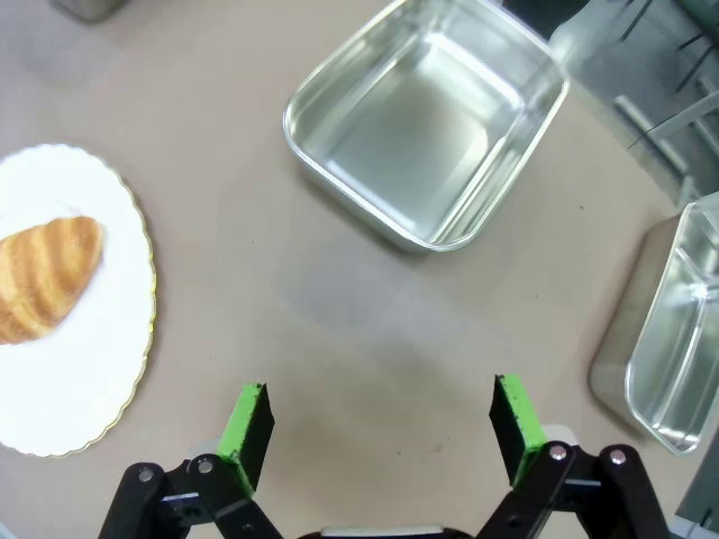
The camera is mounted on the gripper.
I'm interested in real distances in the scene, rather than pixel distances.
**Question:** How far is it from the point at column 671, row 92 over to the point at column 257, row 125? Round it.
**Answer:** Roughly 220 centimeters.

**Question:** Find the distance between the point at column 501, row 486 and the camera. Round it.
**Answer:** 25 centimeters.

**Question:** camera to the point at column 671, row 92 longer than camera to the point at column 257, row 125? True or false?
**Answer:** True.

